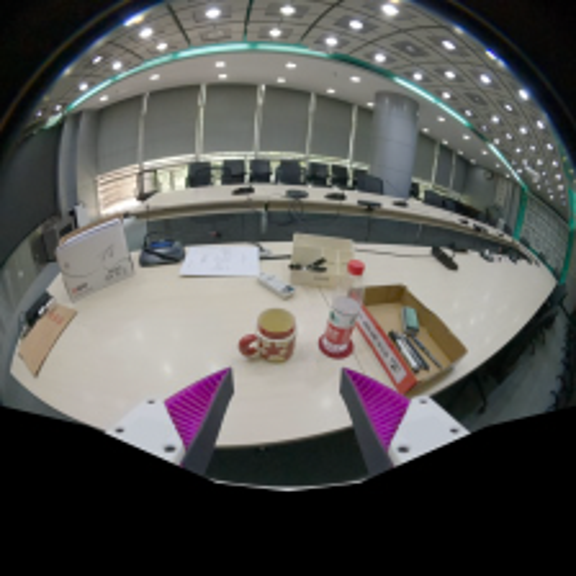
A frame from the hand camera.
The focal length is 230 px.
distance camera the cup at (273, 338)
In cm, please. 43.9 cm
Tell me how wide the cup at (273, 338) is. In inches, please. 3.8 in
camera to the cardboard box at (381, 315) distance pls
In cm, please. 64.7 cm
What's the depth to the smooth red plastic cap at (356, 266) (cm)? 38.6 cm
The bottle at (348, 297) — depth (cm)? 41.6 cm
